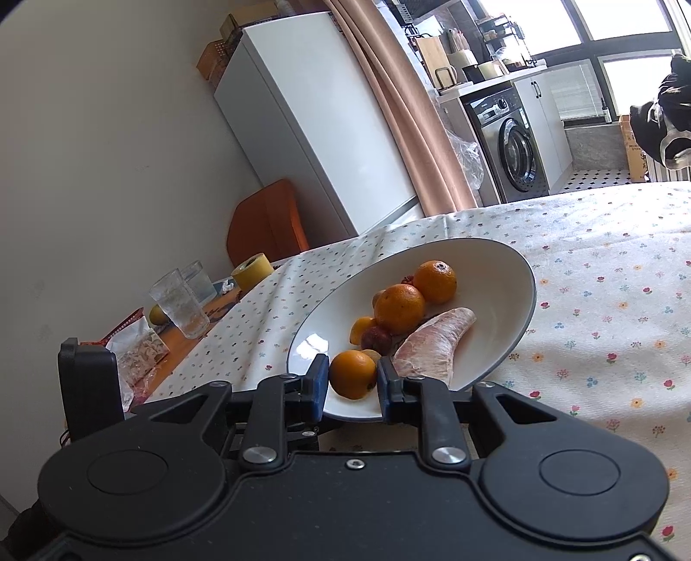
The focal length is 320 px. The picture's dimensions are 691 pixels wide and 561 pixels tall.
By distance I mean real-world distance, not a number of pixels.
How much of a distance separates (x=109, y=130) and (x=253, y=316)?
4.074ft

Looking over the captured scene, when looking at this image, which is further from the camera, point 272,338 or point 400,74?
point 400,74

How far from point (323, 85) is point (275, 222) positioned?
1.769 feet

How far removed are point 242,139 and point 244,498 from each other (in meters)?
1.47

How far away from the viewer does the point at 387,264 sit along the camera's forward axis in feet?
1.07

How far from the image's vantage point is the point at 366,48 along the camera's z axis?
3.157 feet

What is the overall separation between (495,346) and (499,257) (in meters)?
0.08

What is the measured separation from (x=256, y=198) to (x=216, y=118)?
0.45 m

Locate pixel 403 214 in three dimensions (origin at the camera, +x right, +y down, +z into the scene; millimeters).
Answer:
(181, -261, 1167)

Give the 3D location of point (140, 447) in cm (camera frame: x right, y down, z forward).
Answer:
(-4.5, 3.4, 5.1)

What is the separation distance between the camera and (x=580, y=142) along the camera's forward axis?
6.087 ft

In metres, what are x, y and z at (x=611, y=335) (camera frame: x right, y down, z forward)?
(0.165, 0.033, 0.156)

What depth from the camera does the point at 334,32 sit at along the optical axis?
0.93 metres

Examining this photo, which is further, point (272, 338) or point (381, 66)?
point (381, 66)

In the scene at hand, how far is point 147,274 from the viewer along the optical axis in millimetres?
1141

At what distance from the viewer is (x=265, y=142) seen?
44.43 inches

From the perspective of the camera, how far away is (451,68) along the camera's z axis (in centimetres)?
136.5

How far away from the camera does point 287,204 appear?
1.12 m

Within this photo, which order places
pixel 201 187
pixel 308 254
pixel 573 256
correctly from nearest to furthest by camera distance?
pixel 573 256 → pixel 308 254 → pixel 201 187

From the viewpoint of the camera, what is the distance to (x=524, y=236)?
0.31m

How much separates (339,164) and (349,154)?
0.186ft

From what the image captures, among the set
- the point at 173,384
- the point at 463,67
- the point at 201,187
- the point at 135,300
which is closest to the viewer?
the point at 173,384

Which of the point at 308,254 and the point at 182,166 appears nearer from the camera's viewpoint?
the point at 308,254
